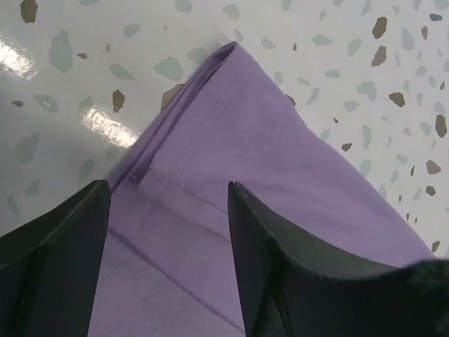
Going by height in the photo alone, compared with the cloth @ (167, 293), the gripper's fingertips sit higher.
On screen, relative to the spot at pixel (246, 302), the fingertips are higher.
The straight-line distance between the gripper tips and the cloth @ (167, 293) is 10.6 cm.
